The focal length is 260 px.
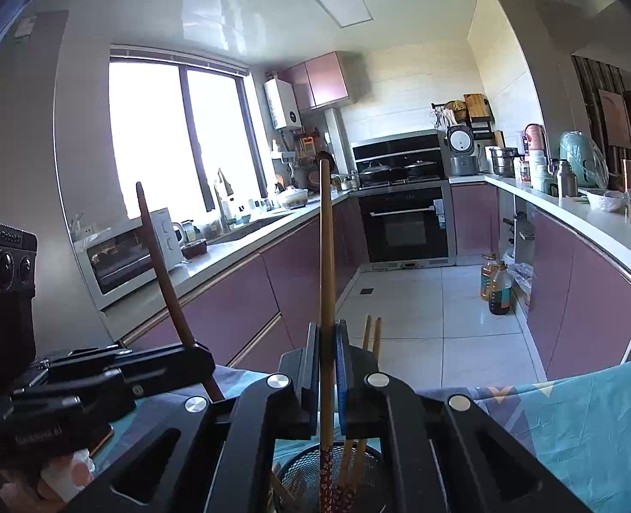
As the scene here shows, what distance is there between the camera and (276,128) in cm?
249.1

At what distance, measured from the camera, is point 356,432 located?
0.061 metres

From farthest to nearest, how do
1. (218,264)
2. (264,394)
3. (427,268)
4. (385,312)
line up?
(427,268)
(385,312)
(218,264)
(264,394)

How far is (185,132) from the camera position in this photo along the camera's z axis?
163.7 cm

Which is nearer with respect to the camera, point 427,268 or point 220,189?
point 220,189

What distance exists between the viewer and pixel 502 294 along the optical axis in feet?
4.616

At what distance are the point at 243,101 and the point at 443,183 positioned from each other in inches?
80.86

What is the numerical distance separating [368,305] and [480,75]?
266.5 cm

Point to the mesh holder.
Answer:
(306, 475)

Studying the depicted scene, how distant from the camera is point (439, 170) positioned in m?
2.199

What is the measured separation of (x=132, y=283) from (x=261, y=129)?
6.754 ft

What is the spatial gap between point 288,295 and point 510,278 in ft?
4.601

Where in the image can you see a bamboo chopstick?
(326,269)

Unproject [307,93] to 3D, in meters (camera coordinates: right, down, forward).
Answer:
(-0.103, -1.794, 2.513)

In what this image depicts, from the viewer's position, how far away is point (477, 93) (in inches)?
78.63

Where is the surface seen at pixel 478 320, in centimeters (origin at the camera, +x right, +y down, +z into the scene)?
(106.4, 40.9, 145.2)

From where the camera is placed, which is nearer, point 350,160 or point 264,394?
point 264,394

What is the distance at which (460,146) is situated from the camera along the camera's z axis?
2140mm

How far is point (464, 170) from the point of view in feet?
6.540
